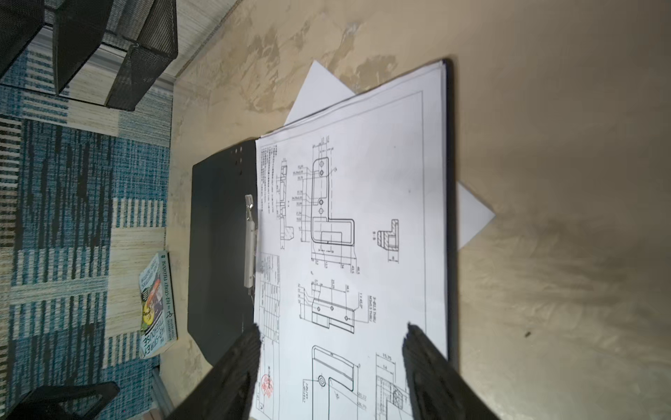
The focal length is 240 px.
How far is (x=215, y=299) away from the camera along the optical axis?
14.72 inches

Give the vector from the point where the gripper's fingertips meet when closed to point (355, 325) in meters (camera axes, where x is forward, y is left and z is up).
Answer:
(0.097, -0.020, -0.039)

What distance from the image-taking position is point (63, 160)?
52.5cm

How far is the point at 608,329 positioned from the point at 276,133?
283 millimetres

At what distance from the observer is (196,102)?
48.1 centimetres

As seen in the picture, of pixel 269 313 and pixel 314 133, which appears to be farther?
pixel 269 313

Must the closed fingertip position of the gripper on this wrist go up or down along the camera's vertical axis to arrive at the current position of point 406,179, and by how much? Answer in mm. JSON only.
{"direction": "up", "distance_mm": 69}

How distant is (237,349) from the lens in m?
0.079

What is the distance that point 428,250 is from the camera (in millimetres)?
153

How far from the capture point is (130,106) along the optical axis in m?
0.499

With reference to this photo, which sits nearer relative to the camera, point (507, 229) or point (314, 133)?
point (507, 229)

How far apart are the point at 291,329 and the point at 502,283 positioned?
19.5cm

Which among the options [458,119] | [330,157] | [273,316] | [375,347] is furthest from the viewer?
[273,316]

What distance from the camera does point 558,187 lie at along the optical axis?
0.379ft

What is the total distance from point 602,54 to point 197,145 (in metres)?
0.536

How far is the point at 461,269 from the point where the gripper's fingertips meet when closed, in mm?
94

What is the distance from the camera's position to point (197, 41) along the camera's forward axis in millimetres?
488

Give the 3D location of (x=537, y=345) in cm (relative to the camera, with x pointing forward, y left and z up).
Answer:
(11.9, -10.4, -6.5)

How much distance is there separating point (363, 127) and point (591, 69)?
12.5cm

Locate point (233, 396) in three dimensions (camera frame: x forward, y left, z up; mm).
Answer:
(71, 30, -53)

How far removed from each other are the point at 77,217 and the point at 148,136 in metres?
0.238

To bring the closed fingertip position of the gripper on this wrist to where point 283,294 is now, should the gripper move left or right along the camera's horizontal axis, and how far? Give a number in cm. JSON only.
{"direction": "left", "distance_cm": 5.2}

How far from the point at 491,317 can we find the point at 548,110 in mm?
107

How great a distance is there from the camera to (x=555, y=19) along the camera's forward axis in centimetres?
11.8

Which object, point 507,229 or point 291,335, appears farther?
point 291,335

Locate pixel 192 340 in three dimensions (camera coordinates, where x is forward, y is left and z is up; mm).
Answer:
(452, 269, -238)

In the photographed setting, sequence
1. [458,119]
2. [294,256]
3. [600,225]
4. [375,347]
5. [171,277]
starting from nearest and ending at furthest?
[600,225]
[458,119]
[375,347]
[294,256]
[171,277]
